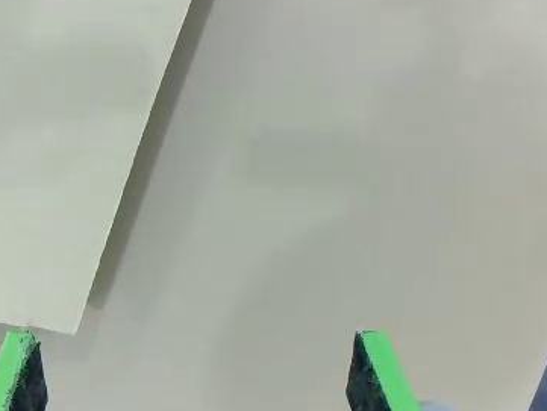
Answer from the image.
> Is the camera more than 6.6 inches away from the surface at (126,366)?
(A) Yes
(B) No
A
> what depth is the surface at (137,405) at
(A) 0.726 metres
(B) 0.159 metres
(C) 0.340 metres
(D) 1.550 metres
C
